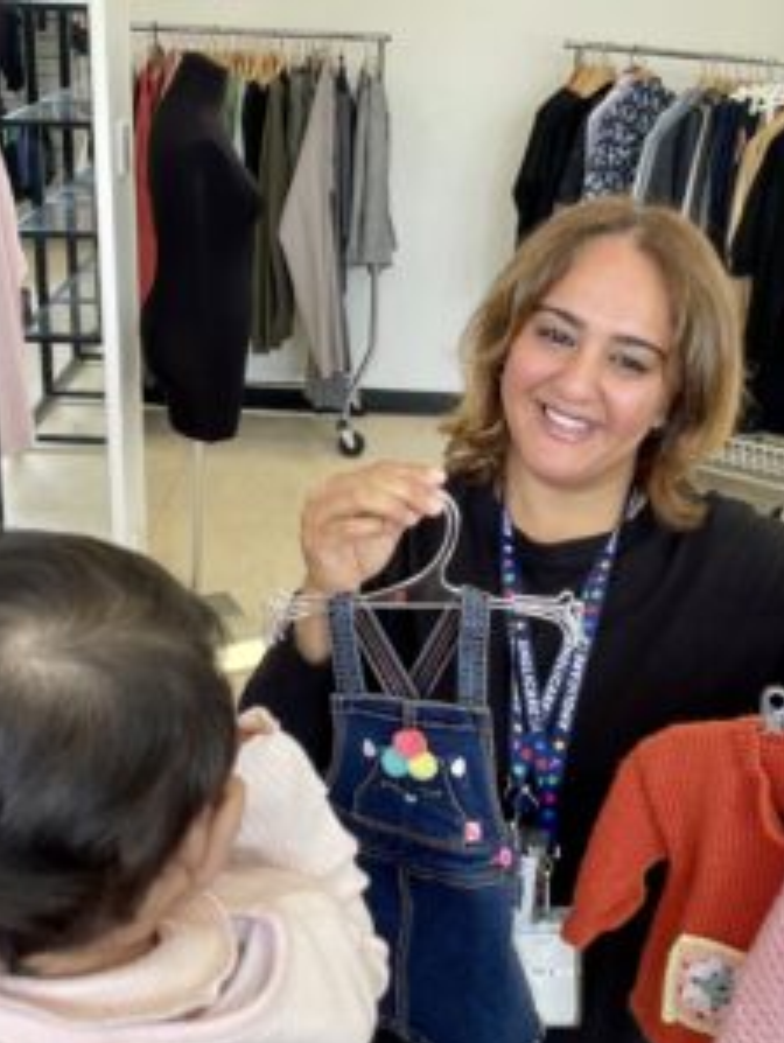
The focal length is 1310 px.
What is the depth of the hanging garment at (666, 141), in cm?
424.2
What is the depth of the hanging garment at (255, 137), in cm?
462.1
